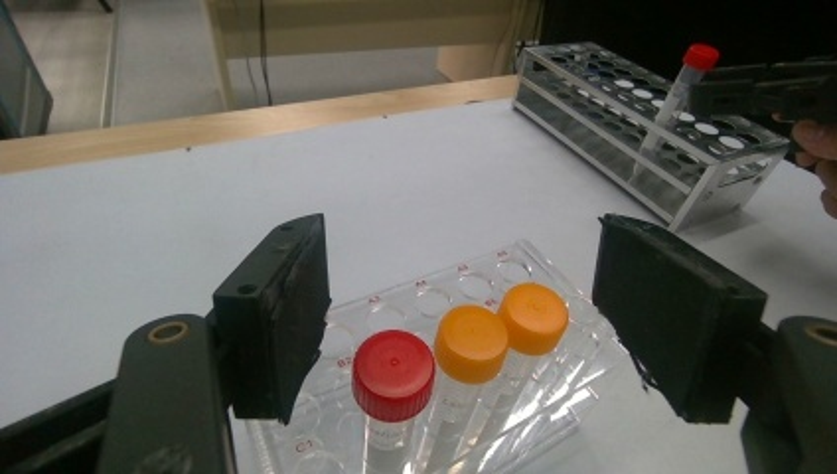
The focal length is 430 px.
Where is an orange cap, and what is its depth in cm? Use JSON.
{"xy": [472, 336], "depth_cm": 12.1}
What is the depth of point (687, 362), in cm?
7.4
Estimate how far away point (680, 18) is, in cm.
106.0
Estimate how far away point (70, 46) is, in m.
2.195
